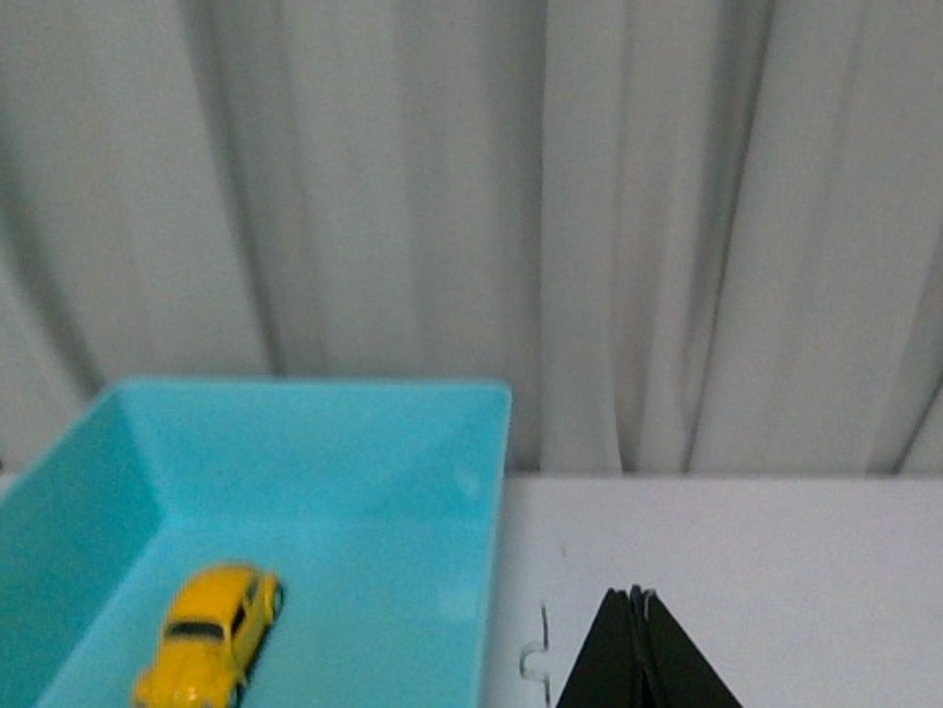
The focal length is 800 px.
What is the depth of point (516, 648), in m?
0.441
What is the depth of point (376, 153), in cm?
44.6
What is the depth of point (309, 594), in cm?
47.1
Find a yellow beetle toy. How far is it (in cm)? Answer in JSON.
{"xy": [205, 644], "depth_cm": 39.3}
